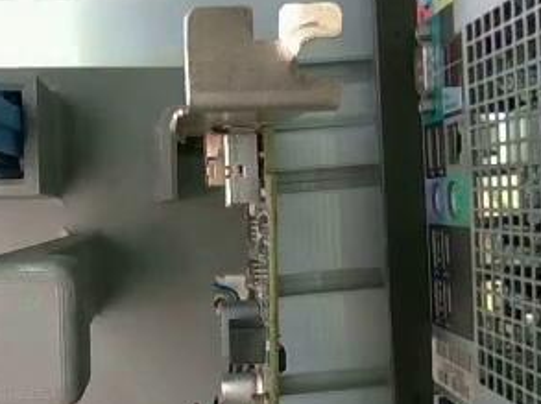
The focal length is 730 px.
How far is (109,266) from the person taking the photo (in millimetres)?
270

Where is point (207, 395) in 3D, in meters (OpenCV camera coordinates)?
(-0.024, 0.075, 0.275)

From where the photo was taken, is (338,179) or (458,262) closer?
(458,262)

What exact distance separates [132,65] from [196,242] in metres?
0.07

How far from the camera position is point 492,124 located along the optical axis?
8.59 inches

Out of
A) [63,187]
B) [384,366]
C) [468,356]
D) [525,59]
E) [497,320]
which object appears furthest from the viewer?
[384,366]

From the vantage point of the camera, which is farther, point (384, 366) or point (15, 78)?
point (384, 366)

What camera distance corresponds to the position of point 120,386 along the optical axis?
270mm

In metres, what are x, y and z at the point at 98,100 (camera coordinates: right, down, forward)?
(-0.064, -0.037, 0.270)

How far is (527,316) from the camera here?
0.20 metres

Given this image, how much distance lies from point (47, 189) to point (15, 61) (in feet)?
0.20

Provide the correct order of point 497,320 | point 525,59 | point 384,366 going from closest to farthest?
point 525,59, point 497,320, point 384,366

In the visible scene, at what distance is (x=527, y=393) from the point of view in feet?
0.67

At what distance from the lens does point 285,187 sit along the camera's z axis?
0.28m

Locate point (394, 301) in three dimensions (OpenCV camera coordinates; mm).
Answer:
(45, 37, 273)

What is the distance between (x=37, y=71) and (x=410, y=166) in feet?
0.46

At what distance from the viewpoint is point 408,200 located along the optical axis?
272 millimetres

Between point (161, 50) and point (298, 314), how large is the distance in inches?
4.46

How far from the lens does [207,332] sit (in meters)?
0.28

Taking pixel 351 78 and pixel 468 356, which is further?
pixel 351 78

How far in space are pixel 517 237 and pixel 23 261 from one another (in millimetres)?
136

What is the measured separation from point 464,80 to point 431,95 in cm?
2.6

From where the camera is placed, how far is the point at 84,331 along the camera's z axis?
0.454 feet
